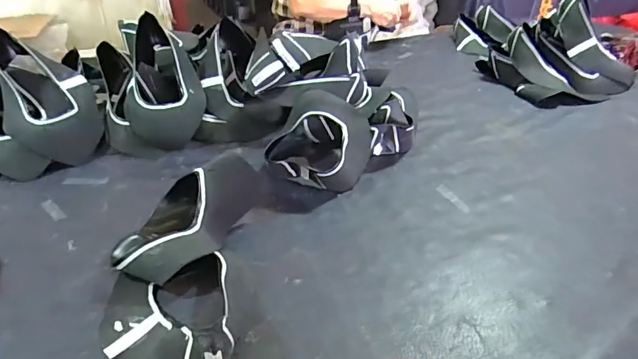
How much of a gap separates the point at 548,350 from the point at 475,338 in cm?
7.3

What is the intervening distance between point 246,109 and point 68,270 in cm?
44.3

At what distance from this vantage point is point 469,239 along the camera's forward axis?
606mm

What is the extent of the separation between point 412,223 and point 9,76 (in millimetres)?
748

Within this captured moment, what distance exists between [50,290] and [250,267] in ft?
0.78

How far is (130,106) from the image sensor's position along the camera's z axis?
812 millimetres

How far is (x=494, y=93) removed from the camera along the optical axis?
994mm

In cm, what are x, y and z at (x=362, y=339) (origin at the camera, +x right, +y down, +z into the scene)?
(4.6, 17.0, 46.7)

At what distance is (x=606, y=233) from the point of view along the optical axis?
0.62m

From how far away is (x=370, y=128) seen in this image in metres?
0.75

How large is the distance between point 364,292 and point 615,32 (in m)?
1.16

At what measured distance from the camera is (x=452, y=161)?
788 millimetres

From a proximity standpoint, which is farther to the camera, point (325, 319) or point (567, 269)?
point (567, 269)

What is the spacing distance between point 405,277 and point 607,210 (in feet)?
1.17

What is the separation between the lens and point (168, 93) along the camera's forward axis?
3.067 feet

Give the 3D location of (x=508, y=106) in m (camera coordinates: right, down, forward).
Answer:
(0.409, -0.157, 0.948)

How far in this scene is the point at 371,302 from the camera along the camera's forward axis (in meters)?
0.51

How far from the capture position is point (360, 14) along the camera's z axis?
49.48 inches

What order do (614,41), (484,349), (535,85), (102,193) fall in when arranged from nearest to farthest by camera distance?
1. (484,349)
2. (102,193)
3. (535,85)
4. (614,41)

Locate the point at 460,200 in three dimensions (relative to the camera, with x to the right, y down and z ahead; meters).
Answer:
(0.219, 0.032, 0.678)

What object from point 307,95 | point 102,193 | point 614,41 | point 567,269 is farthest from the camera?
point 614,41

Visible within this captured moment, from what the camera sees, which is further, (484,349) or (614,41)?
(614,41)

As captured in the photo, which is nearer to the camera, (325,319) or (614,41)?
(325,319)
